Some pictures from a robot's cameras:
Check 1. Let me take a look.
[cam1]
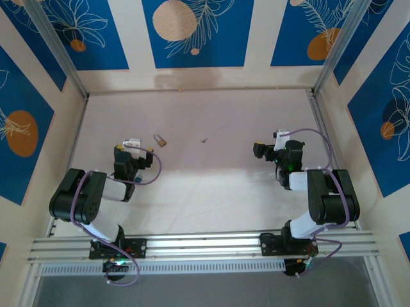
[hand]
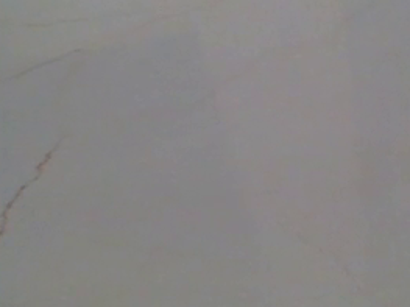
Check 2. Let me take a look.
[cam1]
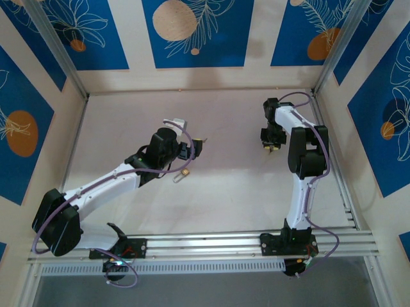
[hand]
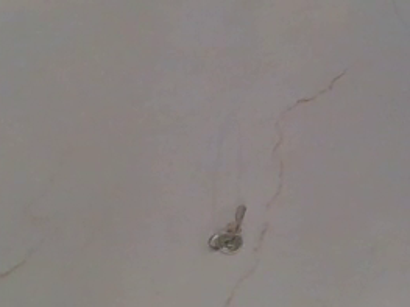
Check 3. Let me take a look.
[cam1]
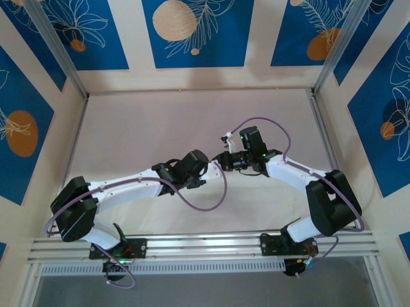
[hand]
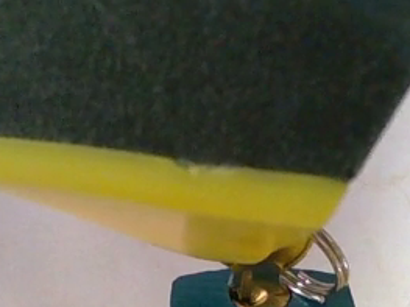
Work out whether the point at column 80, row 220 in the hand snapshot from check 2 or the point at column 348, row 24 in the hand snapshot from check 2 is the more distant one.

It's the point at column 348, row 24 in the hand snapshot from check 2.

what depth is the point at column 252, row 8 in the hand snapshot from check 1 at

It's about 29 centimeters away.

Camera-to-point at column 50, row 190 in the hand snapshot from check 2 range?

I'd say 33 centimeters.

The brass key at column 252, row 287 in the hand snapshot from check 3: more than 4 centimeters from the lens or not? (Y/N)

Y

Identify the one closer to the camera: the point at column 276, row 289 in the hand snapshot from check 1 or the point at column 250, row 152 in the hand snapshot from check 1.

Should be the point at column 276, row 289 in the hand snapshot from check 1.

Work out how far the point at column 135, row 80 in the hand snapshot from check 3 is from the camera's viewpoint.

The depth is 4 centimeters.

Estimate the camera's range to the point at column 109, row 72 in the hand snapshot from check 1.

It's 28 centimeters away.

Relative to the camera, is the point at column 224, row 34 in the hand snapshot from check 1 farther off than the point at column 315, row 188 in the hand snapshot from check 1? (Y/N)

Y

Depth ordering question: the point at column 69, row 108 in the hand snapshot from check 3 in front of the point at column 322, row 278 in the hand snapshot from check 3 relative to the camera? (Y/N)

Y

